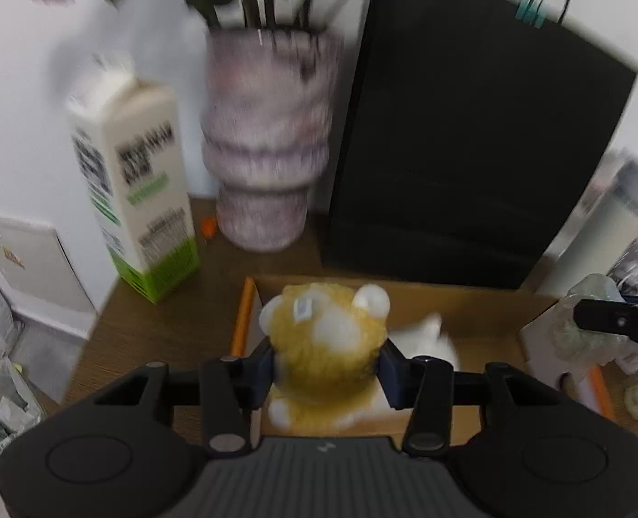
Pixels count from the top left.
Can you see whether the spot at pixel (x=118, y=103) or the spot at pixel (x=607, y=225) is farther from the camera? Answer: I think the spot at pixel (x=607, y=225).
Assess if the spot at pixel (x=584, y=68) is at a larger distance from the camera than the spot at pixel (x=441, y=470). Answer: Yep.
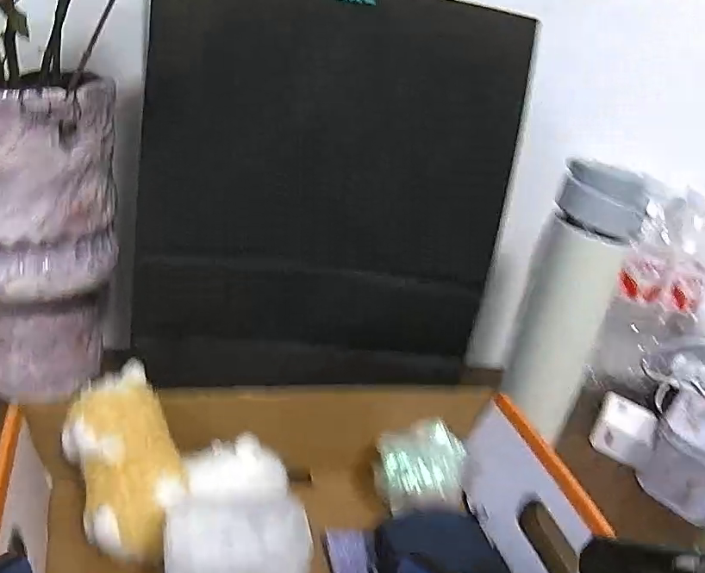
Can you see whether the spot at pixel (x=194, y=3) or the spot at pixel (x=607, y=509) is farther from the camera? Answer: I think the spot at pixel (x=607, y=509).
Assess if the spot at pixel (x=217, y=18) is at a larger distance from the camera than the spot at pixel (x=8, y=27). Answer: Yep.
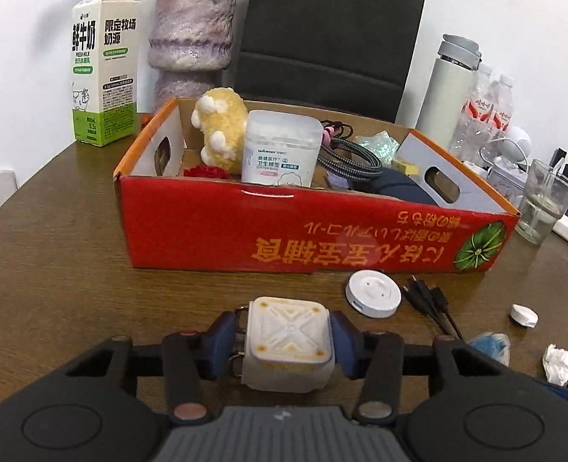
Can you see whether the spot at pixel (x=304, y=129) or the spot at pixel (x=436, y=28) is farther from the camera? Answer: I think the spot at pixel (x=436, y=28).
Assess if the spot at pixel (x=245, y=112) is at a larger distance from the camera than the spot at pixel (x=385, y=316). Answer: Yep.
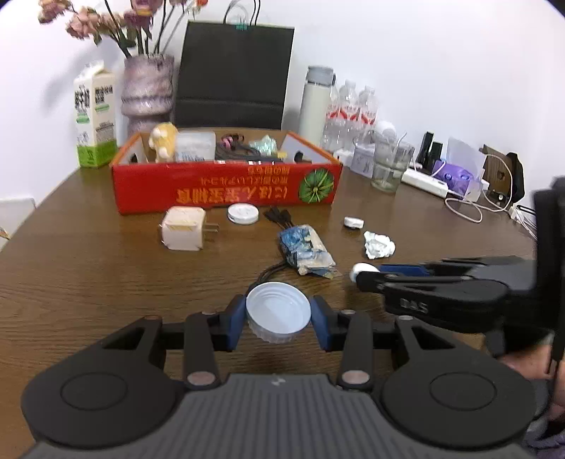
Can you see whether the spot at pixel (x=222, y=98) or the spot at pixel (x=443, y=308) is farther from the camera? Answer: I think the spot at pixel (x=222, y=98).
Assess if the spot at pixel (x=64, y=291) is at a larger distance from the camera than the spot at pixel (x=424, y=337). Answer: Yep.
